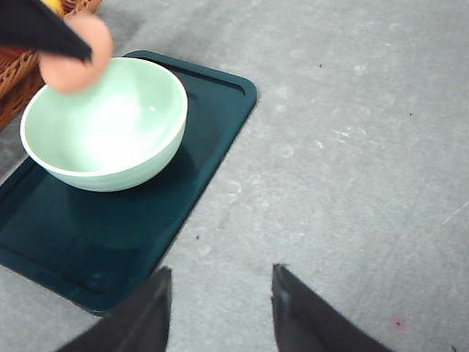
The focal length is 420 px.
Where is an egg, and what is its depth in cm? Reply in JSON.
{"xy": [67, 74], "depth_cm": 30.1}
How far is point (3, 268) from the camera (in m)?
0.33
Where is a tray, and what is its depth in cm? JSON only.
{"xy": [88, 245], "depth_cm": 33.6}
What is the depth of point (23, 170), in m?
0.38
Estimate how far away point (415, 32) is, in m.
0.48
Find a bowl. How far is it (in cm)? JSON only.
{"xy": [104, 138], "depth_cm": 38.5}
